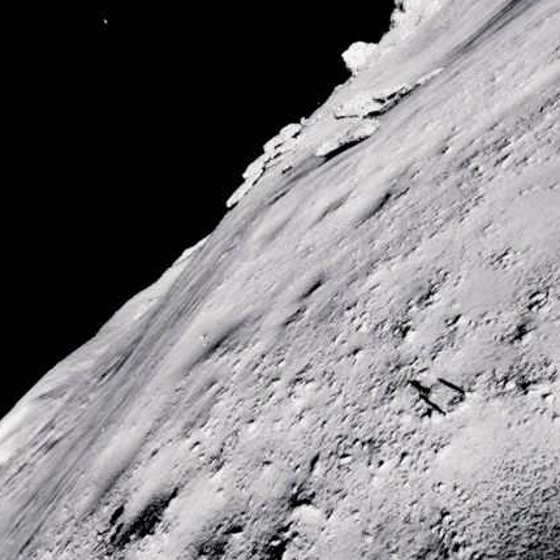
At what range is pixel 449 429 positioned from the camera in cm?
173

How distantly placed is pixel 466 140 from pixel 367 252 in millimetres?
1757

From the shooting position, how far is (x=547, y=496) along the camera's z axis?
51.9 inches

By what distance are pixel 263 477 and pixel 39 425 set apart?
4518cm

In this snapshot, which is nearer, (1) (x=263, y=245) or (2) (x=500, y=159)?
(2) (x=500, y=159)

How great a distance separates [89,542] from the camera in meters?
3.26

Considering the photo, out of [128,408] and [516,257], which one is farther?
[128,408]

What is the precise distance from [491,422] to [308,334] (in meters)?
1.69

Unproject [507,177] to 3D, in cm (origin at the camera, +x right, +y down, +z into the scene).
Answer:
(154, -69, 300)

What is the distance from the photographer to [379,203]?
465 cm

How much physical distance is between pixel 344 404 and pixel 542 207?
59.6 inches

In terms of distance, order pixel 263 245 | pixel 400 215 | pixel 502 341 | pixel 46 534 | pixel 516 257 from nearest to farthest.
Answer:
pixel 502 341, pixel 516 257, pixel 400 215, pixel 46 534, pixel 263 245

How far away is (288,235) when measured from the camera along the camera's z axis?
5985 millimetres

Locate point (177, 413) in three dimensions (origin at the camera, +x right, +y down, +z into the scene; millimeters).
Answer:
(-996, 1296, 3909)

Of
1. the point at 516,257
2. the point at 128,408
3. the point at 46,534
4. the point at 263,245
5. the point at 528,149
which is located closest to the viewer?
the point at 516,257

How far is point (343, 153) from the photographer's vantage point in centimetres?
790

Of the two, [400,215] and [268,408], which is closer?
[268,408]

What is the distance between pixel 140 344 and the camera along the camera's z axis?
17589mm

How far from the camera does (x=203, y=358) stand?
4503 mm

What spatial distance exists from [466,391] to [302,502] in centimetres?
93

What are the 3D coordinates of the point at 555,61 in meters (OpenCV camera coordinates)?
(2.66, -2.11, 4.36)

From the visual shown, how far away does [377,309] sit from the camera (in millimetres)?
2780

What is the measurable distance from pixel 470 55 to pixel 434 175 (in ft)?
19.6
